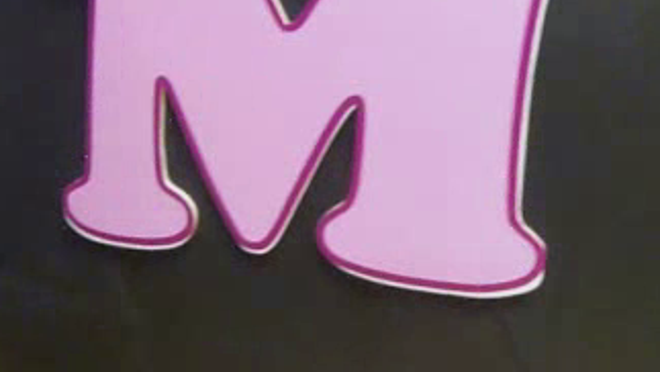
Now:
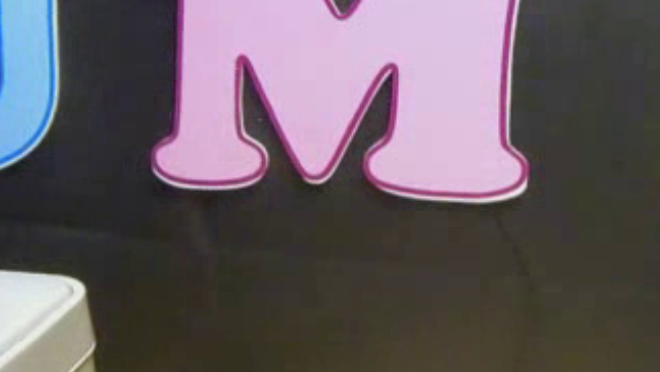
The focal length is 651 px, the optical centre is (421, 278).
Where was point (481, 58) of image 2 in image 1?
[486, 92]
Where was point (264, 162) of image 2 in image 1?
[192, 220]
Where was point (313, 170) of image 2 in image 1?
[252, 236]
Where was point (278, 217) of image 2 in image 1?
[214, 286]
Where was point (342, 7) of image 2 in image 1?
[291, 12]
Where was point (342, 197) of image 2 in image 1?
[295, 268]
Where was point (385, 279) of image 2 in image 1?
out of view
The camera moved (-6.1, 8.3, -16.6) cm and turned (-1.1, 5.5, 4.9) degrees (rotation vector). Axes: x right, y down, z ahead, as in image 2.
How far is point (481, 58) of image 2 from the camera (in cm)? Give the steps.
In image 1: (486, 92)
Lens distortion: too large to triangulate
Estimated depth ≈ 53.9 cm
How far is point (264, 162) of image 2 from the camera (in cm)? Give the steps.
In image 1: (192, 220)
Lens distortion: too large to triangulate
Estimated depth ≈ 58.9 cm
